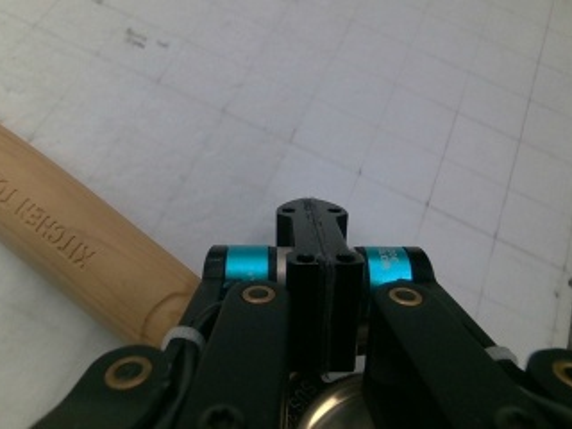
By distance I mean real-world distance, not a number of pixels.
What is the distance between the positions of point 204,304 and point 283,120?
0.249 ft

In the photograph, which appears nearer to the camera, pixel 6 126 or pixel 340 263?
pixel 340 263

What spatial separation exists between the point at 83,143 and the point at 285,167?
0.205ft

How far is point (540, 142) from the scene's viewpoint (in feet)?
0.462

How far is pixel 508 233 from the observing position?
12.7 centimetres

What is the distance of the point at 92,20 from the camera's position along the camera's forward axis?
0.131m

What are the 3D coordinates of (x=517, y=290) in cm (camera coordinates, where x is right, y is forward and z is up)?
(7.1, 12.1, -2.3)

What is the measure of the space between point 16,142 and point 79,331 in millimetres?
56

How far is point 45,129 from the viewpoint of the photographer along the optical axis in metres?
0.116

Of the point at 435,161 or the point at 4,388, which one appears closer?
the point at 4,388

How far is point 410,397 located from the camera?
0.055 meters

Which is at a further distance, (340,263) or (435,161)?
(435,161)

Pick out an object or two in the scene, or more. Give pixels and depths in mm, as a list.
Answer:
- kitchen utensil (43, 233): 92 mm

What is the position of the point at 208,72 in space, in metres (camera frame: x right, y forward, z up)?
(-0.027, 0.131, 0.048)

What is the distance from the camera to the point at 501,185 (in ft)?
0.435

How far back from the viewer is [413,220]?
12.4 cm

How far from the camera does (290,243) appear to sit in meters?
0.090
